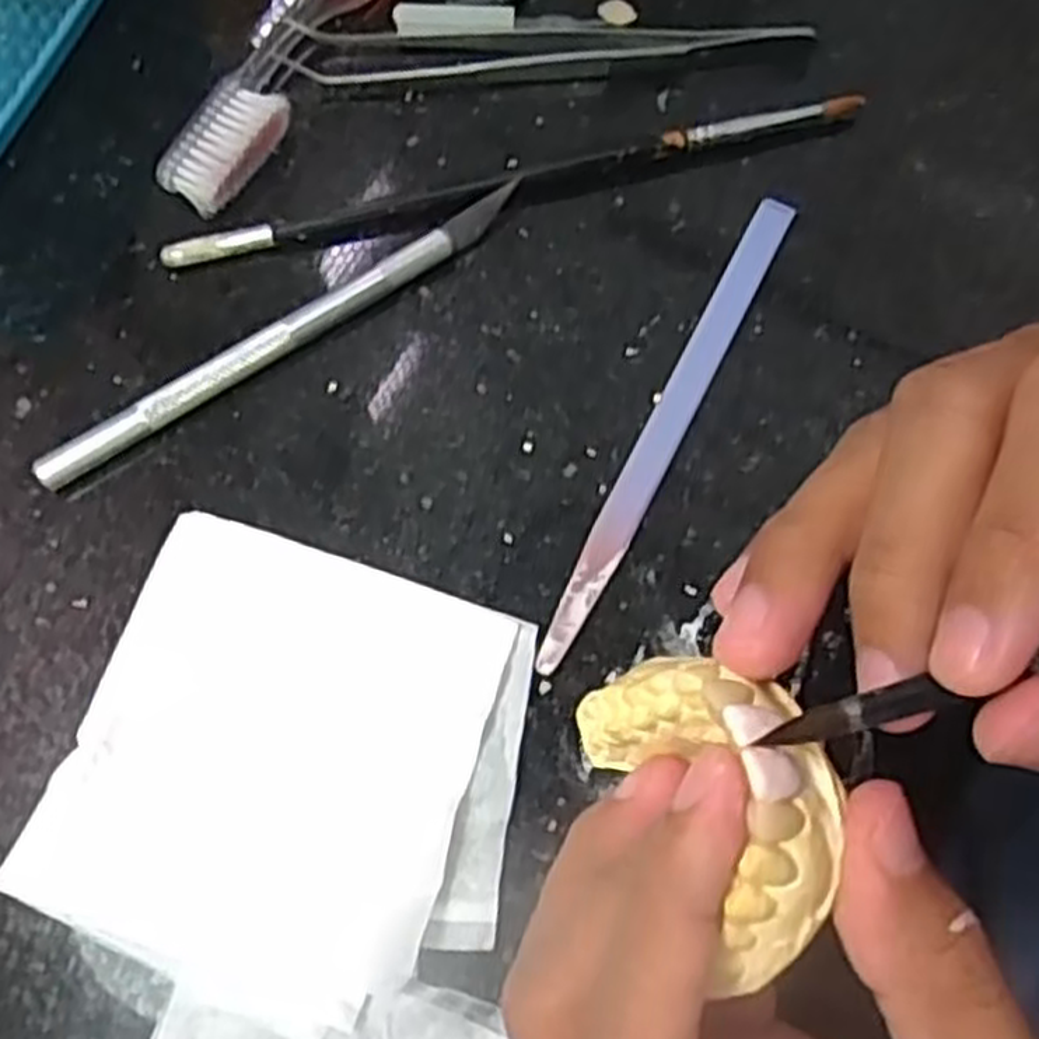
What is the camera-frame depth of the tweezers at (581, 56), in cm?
28.7
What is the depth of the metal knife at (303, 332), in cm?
26.1
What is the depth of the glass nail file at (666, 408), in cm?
25.7
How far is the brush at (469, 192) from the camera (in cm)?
27.6
